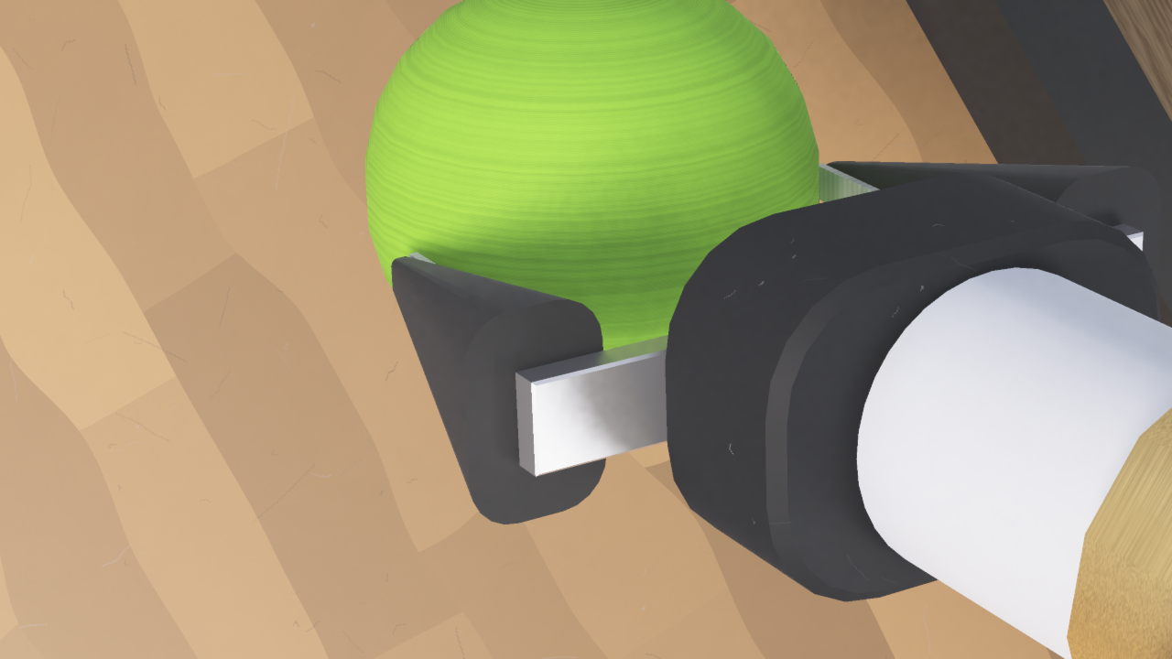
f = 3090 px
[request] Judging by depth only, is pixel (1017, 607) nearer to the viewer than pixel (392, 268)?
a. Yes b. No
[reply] a
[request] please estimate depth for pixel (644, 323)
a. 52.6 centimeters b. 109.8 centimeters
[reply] a
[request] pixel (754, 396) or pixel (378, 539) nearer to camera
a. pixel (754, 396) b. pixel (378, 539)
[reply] a
